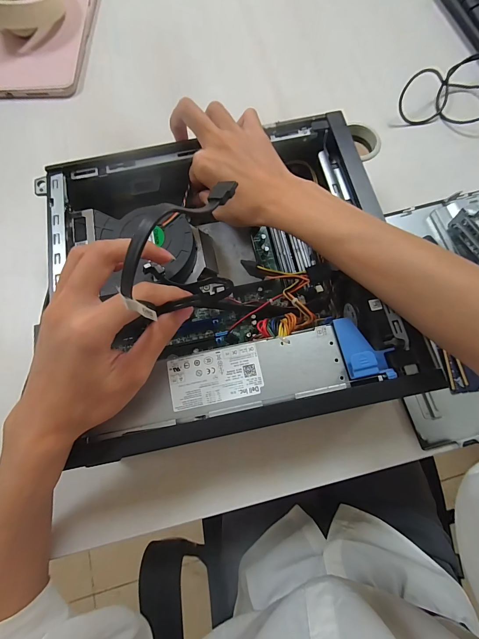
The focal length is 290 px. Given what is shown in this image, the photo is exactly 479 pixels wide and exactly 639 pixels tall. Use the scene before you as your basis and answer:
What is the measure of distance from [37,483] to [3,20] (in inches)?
25.77

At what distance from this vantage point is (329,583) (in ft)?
0.90

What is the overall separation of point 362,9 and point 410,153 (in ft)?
1.02

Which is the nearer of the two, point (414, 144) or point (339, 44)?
point (414, 144)

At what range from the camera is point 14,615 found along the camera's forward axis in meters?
0.23

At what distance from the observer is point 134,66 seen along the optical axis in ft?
1.51

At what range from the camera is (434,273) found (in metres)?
0.20

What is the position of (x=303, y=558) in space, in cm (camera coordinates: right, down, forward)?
(9.1, 33.9, 41.5)

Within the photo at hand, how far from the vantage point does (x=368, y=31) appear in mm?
479

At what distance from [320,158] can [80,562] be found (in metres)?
1.26

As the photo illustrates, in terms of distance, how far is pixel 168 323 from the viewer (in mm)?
209

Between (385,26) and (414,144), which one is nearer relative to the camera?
(414,144)

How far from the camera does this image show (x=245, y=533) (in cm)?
51.9

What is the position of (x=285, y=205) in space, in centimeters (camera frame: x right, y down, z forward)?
(4.0, -9.8, 25.1)

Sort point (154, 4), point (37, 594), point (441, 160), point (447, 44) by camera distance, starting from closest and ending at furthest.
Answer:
point (37, 594) < point (441, 160) < point (447, 44) < point (154, 4)

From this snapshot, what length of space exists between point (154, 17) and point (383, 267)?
594mm

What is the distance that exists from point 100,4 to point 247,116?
452mm

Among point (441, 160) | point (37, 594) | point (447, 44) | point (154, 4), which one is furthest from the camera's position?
point (154, 4)

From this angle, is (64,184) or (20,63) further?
(20,63)

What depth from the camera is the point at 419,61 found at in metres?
0.45

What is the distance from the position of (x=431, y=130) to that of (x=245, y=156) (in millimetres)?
329

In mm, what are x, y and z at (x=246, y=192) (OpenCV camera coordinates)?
(6, -114, 263)

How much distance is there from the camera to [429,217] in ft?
1.22
